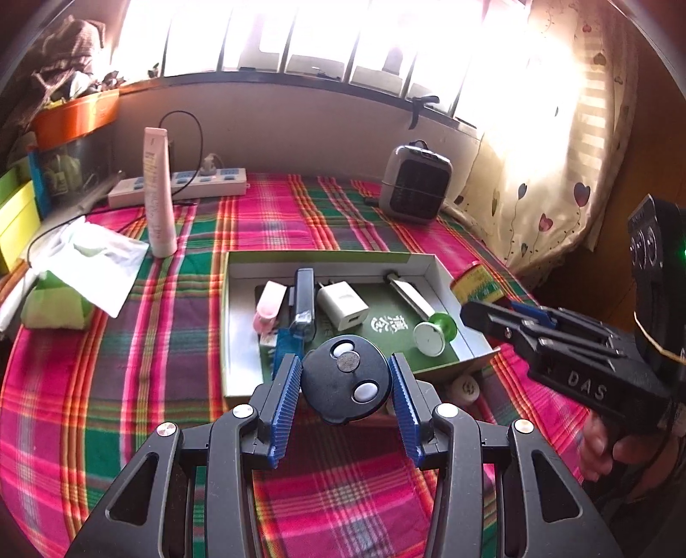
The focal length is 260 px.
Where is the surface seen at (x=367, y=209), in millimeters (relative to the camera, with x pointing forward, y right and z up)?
(465, 46, 151)

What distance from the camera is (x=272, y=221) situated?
0.348m

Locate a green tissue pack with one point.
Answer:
[59,300]

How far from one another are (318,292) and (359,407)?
15.6 cm

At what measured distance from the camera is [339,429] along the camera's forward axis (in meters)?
0.174

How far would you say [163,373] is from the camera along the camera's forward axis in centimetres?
16.5

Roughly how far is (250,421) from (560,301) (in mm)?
1110

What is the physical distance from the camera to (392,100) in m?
0.478

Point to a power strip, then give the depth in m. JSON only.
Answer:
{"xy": [180, 186], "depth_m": 0.345}

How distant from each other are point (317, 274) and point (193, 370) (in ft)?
0.526

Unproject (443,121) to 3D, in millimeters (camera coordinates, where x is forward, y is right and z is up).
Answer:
(523, 251, 424)

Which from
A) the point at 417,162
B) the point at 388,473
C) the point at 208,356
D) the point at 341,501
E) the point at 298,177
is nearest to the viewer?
the point at 341,501

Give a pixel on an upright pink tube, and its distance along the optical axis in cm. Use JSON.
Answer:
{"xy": [159, 201], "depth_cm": 21.0}

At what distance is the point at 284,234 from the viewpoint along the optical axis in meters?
0.336

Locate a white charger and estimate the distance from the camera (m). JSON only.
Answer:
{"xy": [341, 306], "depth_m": 0.234}

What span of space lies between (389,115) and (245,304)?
1.741ft

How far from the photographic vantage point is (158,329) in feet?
0.630

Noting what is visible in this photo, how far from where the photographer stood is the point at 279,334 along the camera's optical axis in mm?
202

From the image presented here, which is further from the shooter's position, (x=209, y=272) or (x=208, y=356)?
(x=209, y=272)

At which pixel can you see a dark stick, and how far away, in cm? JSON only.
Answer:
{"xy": [303, 295], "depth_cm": 22.5}

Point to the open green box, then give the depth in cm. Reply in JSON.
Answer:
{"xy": [240, 326], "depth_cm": 21.7}

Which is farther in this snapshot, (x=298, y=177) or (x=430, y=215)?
(x=298, y=177)

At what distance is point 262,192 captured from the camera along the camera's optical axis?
1.392 ft
